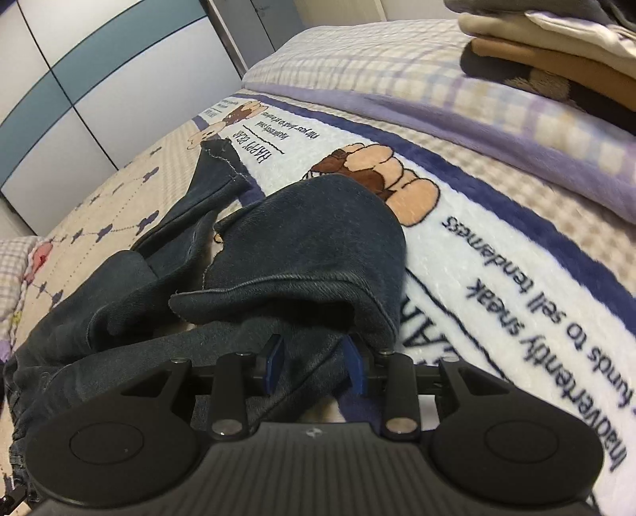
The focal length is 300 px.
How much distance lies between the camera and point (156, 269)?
1.083 feet

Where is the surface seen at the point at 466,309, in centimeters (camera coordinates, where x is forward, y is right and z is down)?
(17.7, 10.2, 2.6)

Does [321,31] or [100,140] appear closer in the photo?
[321,31]

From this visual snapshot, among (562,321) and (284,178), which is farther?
(284,178)

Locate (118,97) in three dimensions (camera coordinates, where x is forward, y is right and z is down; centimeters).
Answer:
(112.1, -104.4, -92.7)

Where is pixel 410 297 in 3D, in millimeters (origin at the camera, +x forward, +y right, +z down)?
(200, 68, 19)

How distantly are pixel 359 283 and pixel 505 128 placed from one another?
236 millimetres

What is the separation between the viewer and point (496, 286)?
0.581 ft

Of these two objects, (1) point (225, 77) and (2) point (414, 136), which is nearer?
(2) point (414, 136)

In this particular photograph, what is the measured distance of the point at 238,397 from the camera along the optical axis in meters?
0.07

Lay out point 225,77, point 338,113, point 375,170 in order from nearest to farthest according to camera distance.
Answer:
point 375,170 → point 338,113 → point 225,77

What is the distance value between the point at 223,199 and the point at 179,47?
1435 millimetres

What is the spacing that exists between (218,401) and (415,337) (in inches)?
5.76

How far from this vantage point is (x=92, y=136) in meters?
1.17

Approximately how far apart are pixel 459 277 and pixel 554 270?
0.08m

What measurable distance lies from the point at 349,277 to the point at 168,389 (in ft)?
0.29

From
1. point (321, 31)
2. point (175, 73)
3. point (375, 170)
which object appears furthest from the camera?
point (175, 73)

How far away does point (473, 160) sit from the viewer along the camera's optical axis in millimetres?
263

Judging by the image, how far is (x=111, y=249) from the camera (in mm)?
490

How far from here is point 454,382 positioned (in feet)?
0.23

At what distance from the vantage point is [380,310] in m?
0.13

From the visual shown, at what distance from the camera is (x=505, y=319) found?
0.16 meters

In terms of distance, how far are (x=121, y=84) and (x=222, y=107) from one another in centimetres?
82.2
